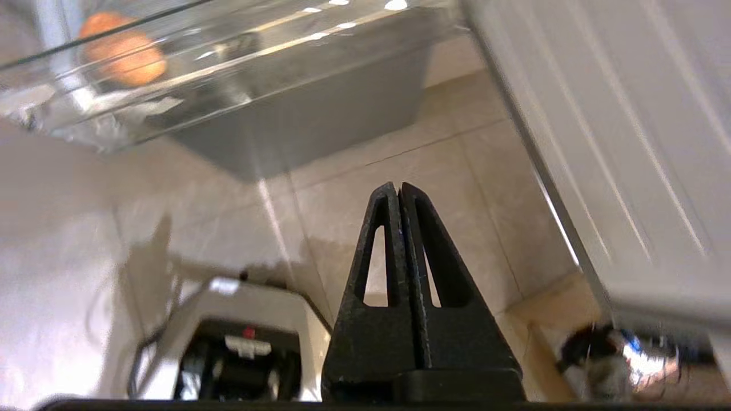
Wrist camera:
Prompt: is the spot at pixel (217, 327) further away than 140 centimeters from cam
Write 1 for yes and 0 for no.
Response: 0

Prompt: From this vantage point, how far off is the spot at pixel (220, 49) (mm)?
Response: 335 millimeters

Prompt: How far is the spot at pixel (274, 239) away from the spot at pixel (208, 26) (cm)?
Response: 100.5 centimeters

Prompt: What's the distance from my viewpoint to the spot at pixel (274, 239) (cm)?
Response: 126.2 centimeters

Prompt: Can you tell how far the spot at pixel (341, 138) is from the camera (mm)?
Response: 1149 millimeters

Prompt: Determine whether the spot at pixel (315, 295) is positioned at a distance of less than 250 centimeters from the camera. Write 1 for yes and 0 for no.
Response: 1

